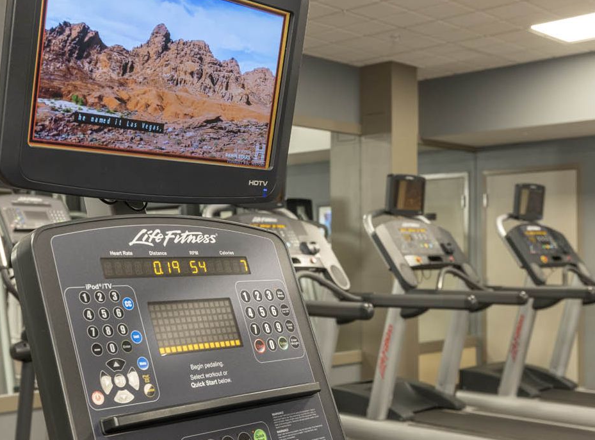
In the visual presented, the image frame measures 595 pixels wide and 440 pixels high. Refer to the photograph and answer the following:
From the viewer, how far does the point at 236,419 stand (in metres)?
0.98

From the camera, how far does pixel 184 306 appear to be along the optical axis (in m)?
1.01

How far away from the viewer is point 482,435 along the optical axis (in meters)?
4.63

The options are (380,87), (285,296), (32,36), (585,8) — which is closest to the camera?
(32,36)

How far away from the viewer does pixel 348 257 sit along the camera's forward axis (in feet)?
22.8

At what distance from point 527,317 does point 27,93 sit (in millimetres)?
5453

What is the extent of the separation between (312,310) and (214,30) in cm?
276

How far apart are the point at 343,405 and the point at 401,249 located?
1.18m

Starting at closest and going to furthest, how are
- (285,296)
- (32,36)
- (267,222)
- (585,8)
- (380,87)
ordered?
(32,36) → (285,296) → (267,222) → (585,8) → (380,87)

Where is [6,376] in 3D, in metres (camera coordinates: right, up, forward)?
(-1.67, -0.90, 4.56)

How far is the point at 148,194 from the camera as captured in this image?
1.04 m

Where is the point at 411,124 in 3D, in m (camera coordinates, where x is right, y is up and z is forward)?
(0.97, 0.81, 7.06)

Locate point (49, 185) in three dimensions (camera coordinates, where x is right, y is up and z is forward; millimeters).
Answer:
(-291, 40, 942)

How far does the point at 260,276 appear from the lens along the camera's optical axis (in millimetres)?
1105

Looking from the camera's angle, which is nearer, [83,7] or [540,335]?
[83,7]

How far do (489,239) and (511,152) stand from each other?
2.84 ft

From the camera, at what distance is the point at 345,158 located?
279 inches

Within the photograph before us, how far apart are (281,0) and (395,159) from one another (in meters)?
5.75

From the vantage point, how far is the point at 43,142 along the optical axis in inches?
36.6

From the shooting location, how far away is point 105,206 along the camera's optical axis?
1.11 meters

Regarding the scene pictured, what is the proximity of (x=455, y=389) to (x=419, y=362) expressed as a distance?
1399 mm

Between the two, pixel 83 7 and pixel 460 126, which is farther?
pixel 460 126

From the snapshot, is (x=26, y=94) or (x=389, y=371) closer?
(x=26, y=94)
